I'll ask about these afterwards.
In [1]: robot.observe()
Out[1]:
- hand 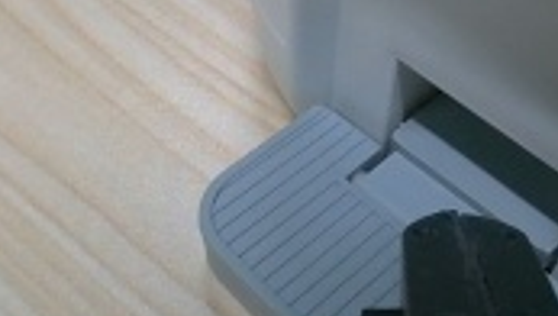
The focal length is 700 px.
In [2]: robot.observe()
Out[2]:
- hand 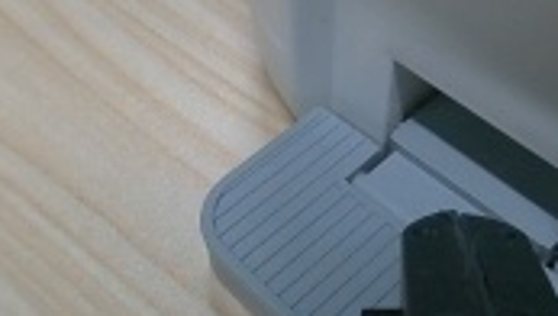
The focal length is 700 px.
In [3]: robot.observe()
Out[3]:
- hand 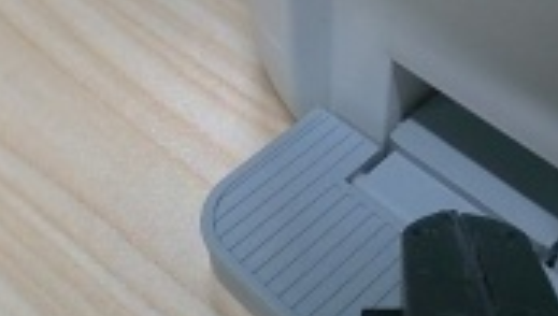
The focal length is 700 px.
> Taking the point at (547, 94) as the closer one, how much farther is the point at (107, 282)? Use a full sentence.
The depth offset of the point at (107, 282) relative to the point at (547, 94) is 3.8 centimetres.
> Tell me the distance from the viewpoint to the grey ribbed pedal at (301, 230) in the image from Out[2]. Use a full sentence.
As far as I can tell, the grey ribbed pedal at (301, 230) in the image from Out[2] is 12.2 centimetres from the camera.
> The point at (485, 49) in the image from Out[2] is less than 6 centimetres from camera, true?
no
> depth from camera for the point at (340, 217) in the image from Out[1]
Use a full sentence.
Relative to the camera, the point at (340, 217) in the image from Out[1] sits at a depth of 12.3 centimetres.
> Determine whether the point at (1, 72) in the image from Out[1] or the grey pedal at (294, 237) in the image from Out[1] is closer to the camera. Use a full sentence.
Comparing how far the point at (1, 72) in the image from Out[1] and the grey pedal at (294, 237) in the image from Out[1] are from the camera, the nearer is the grey pedal at (294, 237) in the image from Out[1].
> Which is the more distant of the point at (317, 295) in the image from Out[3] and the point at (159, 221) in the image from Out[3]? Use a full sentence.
Measured from the camera, the farther of the point at (317, 295) in the image from Out[3] and the point at (159, 221) in the image from Out[3] is the point at (159, 221) in the image from Out[3].
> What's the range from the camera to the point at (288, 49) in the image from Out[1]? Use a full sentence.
The camera's distance to the point at (288, 49) in the image from Out[1] comes out to 13.3 centimetres.
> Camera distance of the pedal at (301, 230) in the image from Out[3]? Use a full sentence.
The scene depth at the pedal at (301, 230) in the image from Out[3] is 12.2 centimetres.
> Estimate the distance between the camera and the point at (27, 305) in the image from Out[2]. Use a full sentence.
From the lens, the point at (27, 305) in the image from Out[2] is about 12.8 centimetres away.
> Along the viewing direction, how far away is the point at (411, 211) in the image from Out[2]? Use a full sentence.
Measured from the camera, the point at (411, 211) in the image from Out[2] is 12.5 centimetres away.
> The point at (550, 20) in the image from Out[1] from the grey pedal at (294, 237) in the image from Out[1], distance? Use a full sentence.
Going straight from the point at (550, 20) in the image from Out[1] to the grey pedal at (294, 237) in the image from Out[1] covers 5.6 centimetres.
